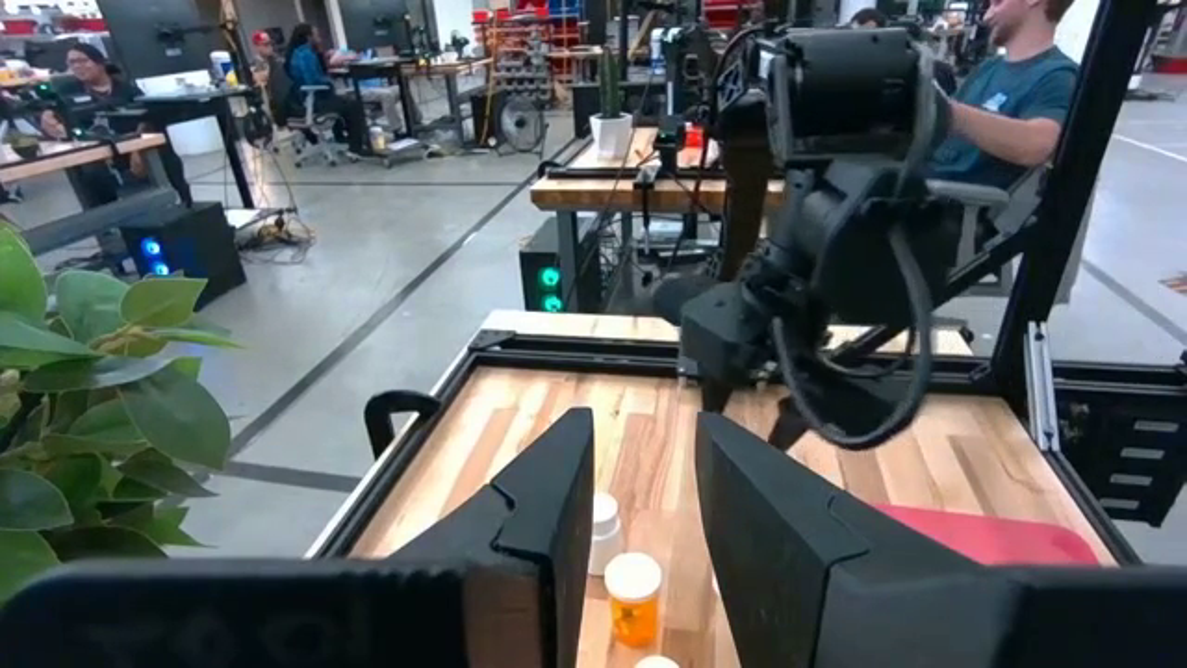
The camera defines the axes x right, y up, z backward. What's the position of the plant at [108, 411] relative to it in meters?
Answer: (-0.160, -0.023, -0.195)
